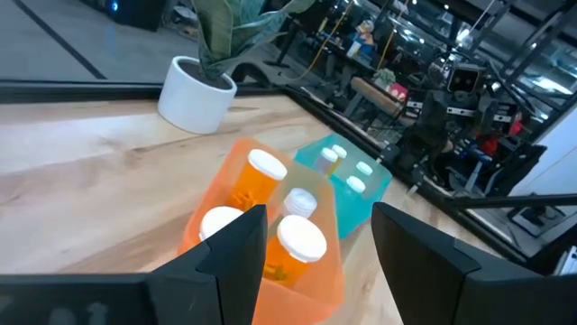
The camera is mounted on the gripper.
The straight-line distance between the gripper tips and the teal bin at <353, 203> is 279 millimeters.
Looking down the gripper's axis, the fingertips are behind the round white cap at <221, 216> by 96 millimeters.
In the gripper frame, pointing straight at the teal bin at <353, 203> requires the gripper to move down.
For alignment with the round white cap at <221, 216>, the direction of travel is left.
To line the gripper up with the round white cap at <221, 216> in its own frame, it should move 63 millimeters left and 55 millimeters down.
